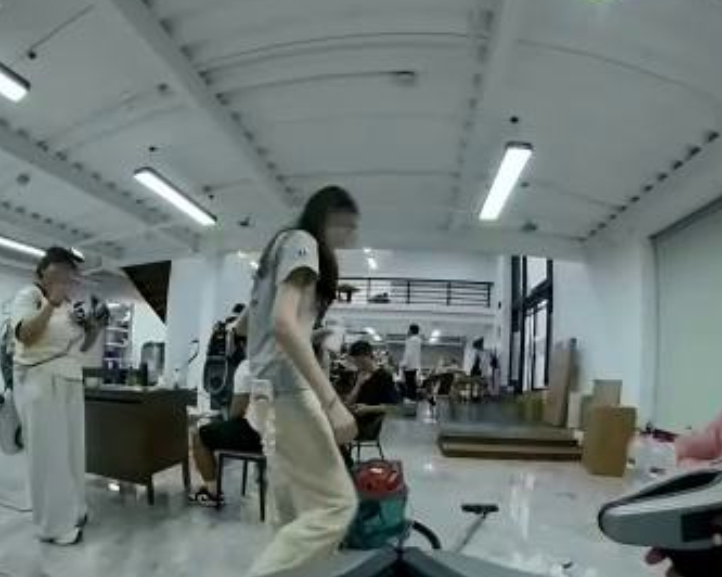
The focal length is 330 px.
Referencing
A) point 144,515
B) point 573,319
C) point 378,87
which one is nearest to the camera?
point 144,515

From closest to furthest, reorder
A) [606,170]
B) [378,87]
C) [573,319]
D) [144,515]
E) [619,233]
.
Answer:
[144,515]
[378,87]
[606,170]
[619,233]
[573,319]

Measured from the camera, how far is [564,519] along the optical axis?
60.46 inches

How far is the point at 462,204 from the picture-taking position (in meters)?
3.556

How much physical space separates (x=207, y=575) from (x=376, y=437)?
5.412 feet

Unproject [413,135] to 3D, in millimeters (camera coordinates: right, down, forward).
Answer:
(408, -1293, 2761)

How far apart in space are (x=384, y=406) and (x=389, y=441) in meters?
1.668

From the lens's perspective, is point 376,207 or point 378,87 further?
point 376,207

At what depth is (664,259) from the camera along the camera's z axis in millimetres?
2754

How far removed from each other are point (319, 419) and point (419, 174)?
2933 millimetres

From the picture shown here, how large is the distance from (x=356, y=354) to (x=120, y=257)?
467.0 centimetres

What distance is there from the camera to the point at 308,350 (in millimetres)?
842

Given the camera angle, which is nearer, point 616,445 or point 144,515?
point 144,515

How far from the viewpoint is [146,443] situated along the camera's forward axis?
176.5 centimetres

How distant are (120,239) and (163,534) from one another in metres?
4.794

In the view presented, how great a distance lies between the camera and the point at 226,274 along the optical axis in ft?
16.201

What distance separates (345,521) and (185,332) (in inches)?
184.40

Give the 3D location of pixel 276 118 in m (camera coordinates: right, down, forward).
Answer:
(-0.672, -1.380, 2.636)

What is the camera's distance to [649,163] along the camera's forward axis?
7.806 feet

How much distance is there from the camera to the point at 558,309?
445.1 centimetres

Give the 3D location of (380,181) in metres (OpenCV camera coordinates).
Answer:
(0.188, -1.110, 3.465)

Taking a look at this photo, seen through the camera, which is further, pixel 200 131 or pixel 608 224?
pixel 608 224

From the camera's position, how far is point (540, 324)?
4.420 meters
